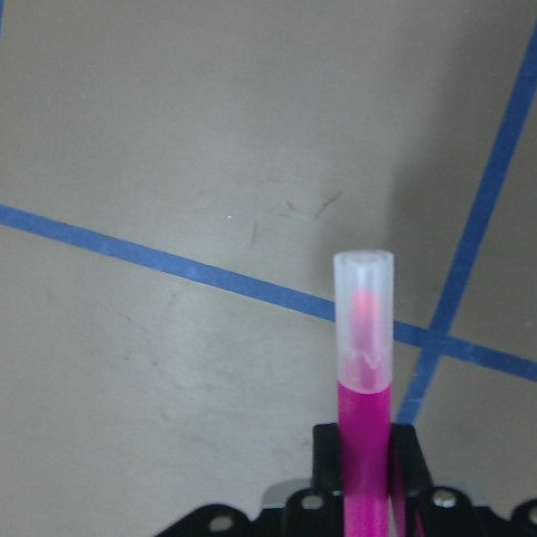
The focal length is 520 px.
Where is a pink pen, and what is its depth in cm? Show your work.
Pixel: (363, 271)
Edges: (338, 393), (389, 393)
Size in the image = 389 - 338 = 51 px
Actual size ~ 1.5 cm
Depth = focal length * actual size / size in the image = 520 * 1.5 / 51 = 15.3 cm
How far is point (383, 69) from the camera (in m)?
0.232
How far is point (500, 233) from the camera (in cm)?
24.5
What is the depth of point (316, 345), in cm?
26.3
